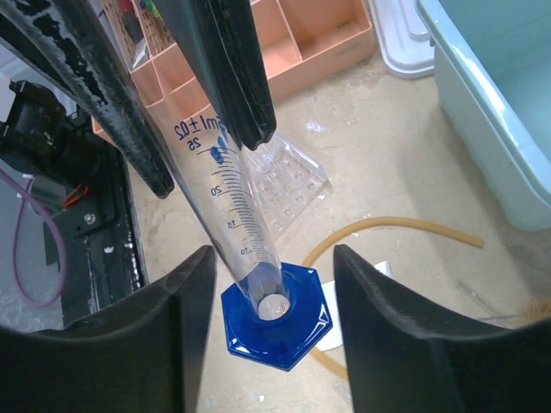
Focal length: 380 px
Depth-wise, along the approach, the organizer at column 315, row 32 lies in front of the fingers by 37.8 centimetres.
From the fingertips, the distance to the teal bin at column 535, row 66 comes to 37.7 centimetres.
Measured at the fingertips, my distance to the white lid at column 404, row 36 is 37.0 centimetres.
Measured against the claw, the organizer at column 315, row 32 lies right.
